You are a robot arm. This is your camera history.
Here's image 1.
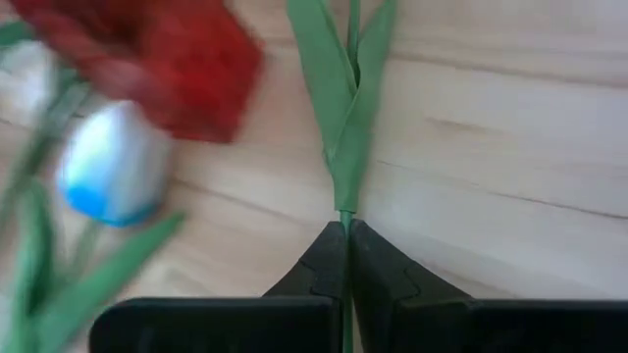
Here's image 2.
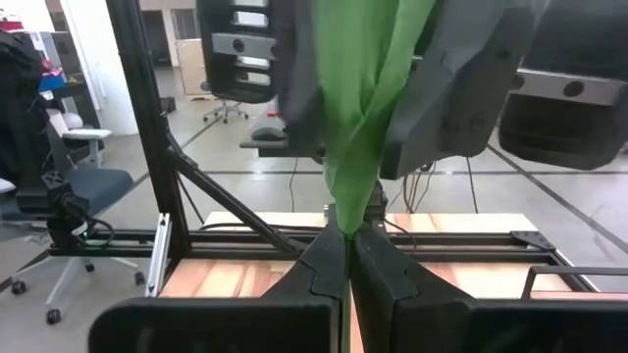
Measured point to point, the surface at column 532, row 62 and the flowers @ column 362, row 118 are 8.8 centimetres apart.
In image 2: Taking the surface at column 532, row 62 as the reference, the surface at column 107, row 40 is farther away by 331.1 centimetres.
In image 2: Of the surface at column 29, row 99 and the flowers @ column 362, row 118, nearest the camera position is the flowers @ column 362, row 118.
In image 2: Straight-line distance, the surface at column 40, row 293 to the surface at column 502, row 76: 231.0 centimetres.
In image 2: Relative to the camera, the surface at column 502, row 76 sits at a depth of 10.8 centimetres.
